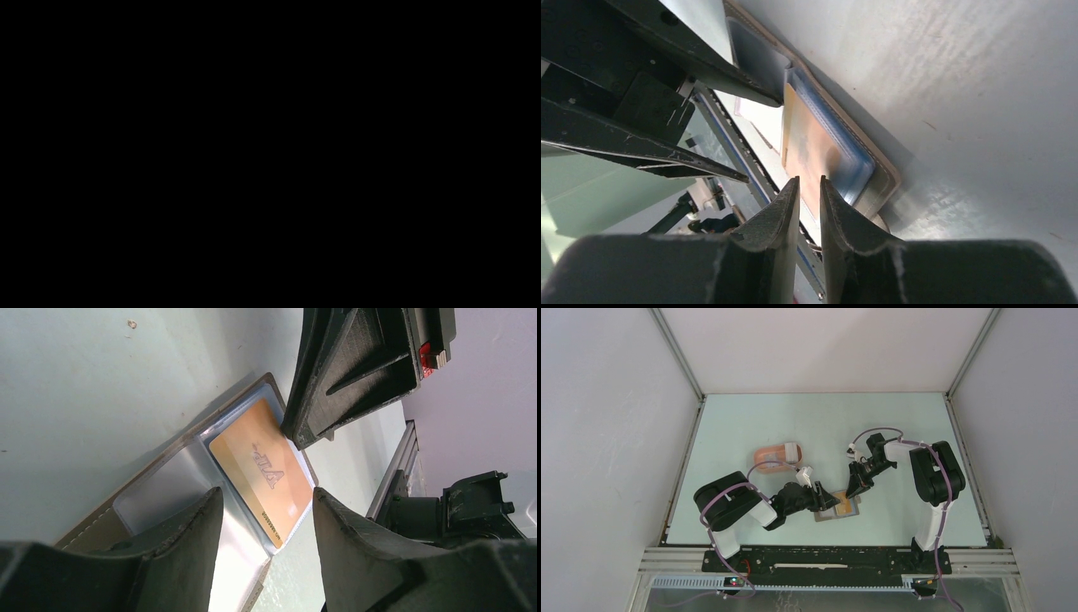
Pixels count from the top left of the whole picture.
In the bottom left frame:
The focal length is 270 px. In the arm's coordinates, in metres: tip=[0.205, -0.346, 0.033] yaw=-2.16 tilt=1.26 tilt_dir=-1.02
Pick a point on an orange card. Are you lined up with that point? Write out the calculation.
Orange card: at (265, 469)
Going straight down, the gripper lands at: (243, 494)
Gap right in the picture: about 0.018 m
Gap up in the picture: about 0.016 m
Picture right, in the arm's axes = (cos(yaw), sin(yaw)) = (cos(-2.16), sin(-2.16)) = (-0.556, -0.831)
Picture up, in the arm's axes = (-sin(yaw), cos(yaw)) = (0.831, -0.556)
Move = gap right * picture right + gap up * picture up = 0.018 * (-0.556, -0.831) + 0.016 * (0.831, -0.556) = (0.003, -0.024) m
Target = tip + move = (0.205, -0.346) + (0.003, -0.024) = (0.208, -0.370) m
Length of the move = sqrt(0.003^2 + (-0.024)^2) = 0.024 m
Lined up (within 0.02 m)? 0.024 >= 0.02, so no
